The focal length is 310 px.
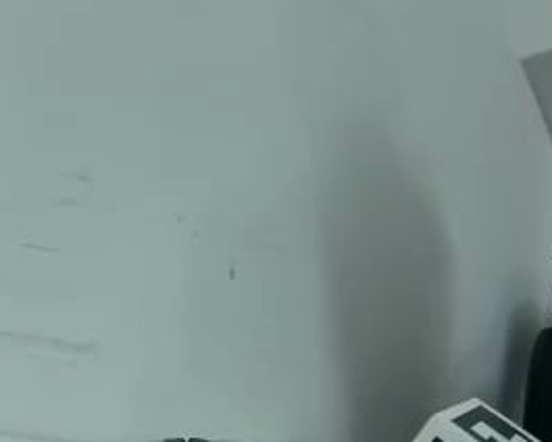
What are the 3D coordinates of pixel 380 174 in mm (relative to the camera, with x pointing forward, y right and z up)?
(500, 158, 72)

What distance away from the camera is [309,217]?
440 millimetres

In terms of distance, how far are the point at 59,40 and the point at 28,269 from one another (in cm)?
29.4

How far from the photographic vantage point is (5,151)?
28.3cm

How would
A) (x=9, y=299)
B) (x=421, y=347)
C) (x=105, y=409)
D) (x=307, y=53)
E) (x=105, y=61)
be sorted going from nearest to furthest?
(x=9, y=299), (x=105, y=409), (x=105, y=61), (x=307, y=53), (x=421, y=347)

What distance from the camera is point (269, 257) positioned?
1.348 feet

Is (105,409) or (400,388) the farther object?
(400,388)

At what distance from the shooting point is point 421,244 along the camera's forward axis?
532 millimetres

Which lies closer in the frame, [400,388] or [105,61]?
[105,61]

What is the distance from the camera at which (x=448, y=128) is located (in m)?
0.587

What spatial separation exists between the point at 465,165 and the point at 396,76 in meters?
0.211

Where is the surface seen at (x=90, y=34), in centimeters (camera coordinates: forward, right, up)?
(33.7, -21.5, 25.0)

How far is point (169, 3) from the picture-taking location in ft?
1.263

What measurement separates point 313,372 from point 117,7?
569 millimetres

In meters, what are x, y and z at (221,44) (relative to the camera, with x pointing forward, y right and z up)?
(0.409, -0.061, 0.239)

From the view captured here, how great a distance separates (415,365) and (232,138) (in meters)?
0.476

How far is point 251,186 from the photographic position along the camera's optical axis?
407mm

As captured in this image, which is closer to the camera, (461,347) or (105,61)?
(105,61)

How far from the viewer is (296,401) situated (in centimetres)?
41.7

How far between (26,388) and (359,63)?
667 mm

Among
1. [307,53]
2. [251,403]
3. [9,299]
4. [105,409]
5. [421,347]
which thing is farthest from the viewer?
[421,347]

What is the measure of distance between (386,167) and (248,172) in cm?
22.7

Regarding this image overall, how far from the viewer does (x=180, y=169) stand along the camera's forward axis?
0.371 m
